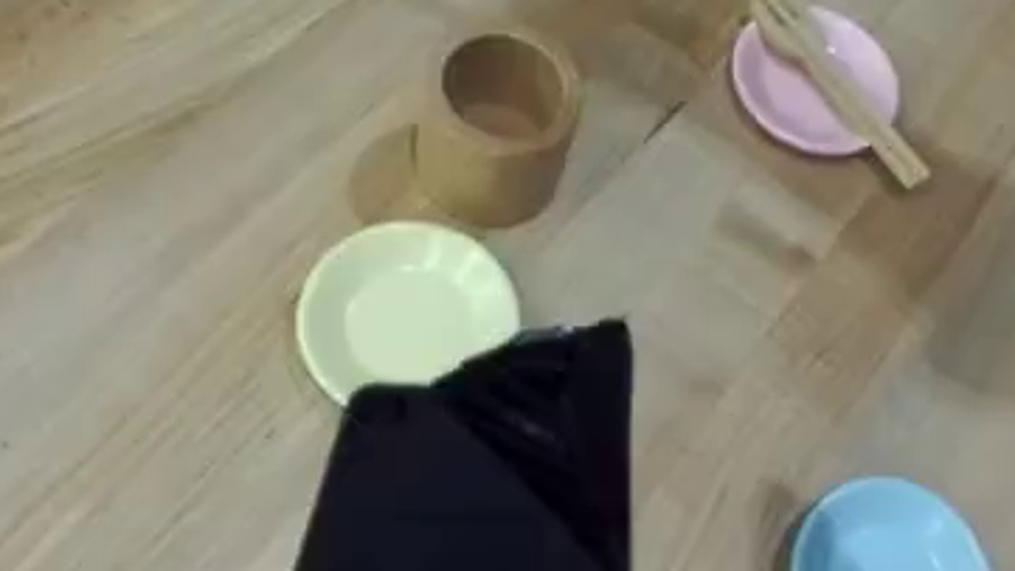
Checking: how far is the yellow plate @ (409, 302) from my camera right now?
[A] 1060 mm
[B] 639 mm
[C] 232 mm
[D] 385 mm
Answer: [D] 385 mm
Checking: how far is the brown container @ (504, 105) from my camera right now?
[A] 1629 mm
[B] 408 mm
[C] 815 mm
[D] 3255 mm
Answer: [B] 408 mm
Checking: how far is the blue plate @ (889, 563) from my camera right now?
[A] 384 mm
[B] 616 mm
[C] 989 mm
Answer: [A] 384 mm
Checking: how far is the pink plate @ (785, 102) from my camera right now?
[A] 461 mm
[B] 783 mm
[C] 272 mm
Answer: [A] 461 mm
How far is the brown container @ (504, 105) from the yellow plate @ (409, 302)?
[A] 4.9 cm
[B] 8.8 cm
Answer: [B] 8.8 cm
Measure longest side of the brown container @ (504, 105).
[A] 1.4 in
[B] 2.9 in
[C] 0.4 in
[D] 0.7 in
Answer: [B] 2.9 in
